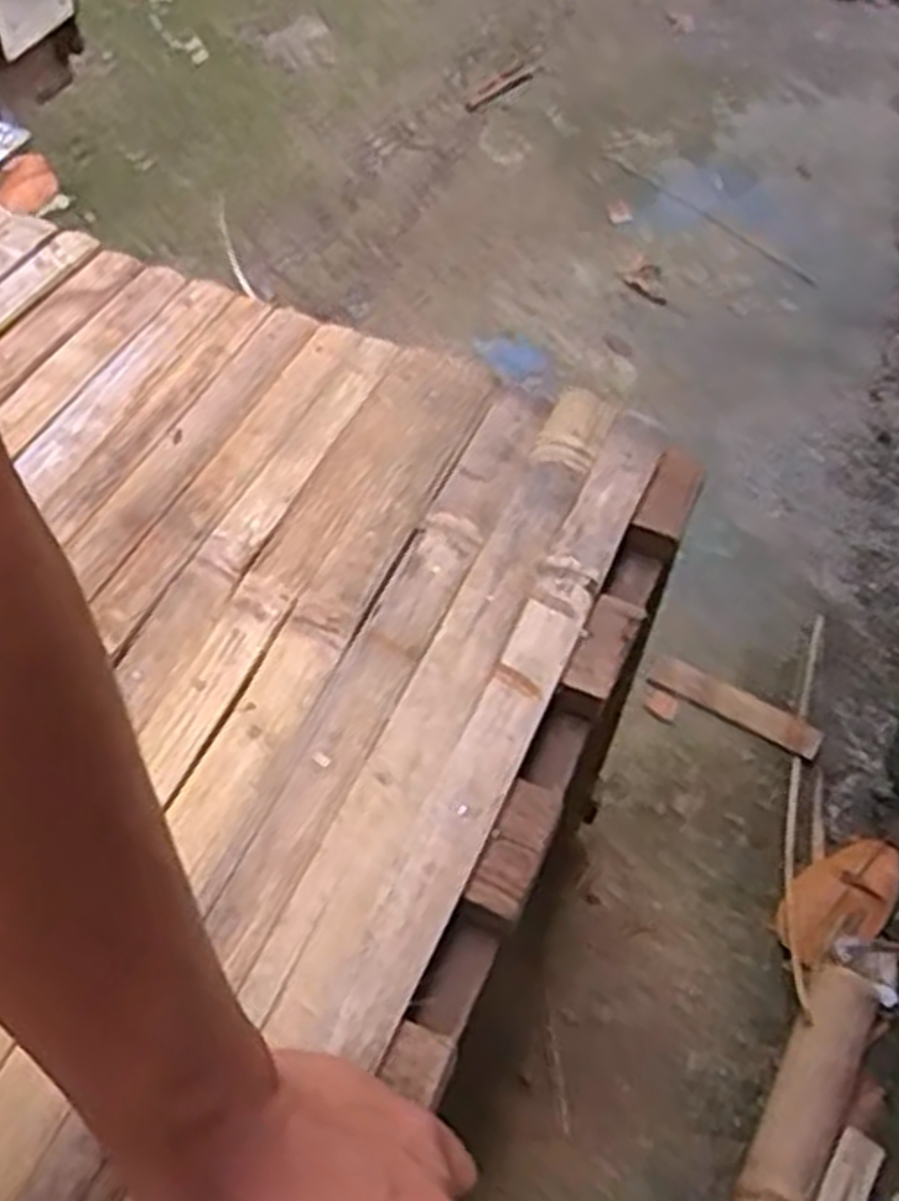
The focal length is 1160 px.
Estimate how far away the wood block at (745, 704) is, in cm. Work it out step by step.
Edge pixels: (654, 666), (819, 747)
Real span ≈ 16.3 cm
Span in pixels = √((819 - 654)² + (747 - 666)²) = 184 px
Distance = focal length × real span / span in pixels = 1160 × 16.3 / 184 = 102.8 cm
